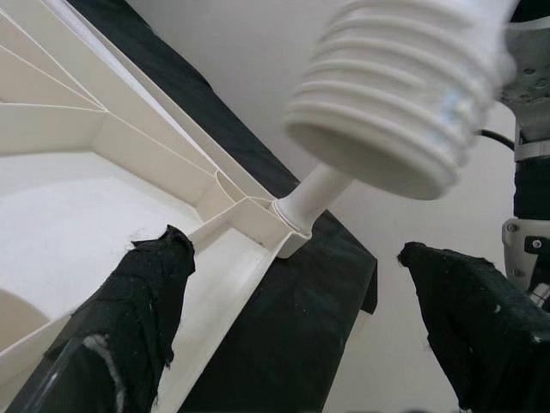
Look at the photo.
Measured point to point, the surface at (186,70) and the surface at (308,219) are 50.0 centimeters apart.
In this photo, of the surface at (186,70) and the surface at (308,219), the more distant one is the surface at (186,70).
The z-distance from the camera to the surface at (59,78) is 25.1 centimeters.
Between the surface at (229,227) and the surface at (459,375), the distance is 25.2 centimeters.
